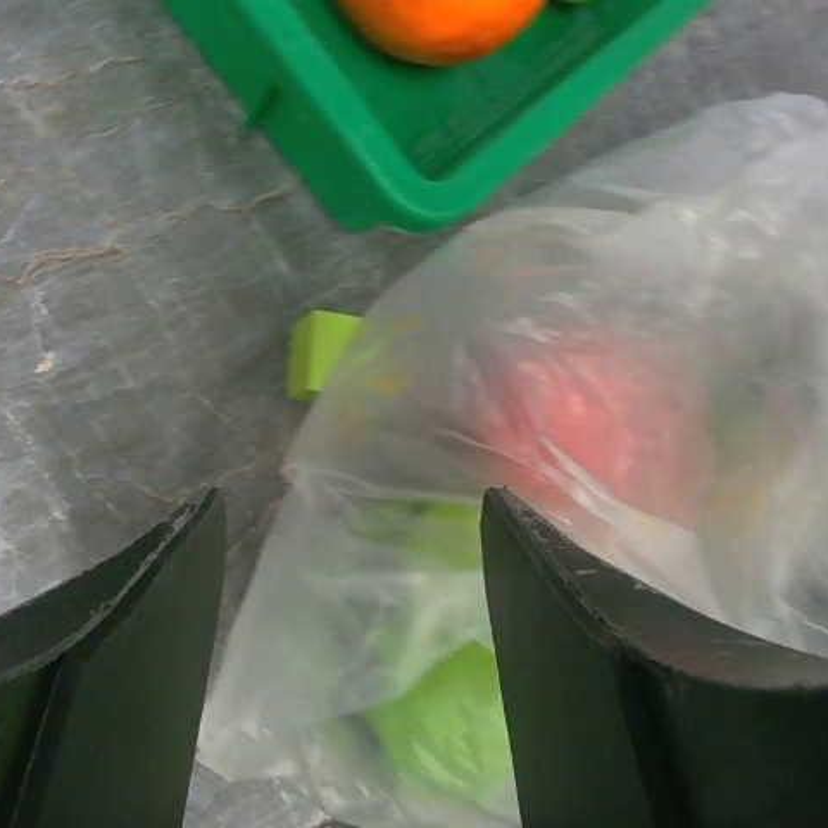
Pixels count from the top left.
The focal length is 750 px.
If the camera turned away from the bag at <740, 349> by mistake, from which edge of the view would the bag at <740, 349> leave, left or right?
right

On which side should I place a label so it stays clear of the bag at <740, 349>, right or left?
left

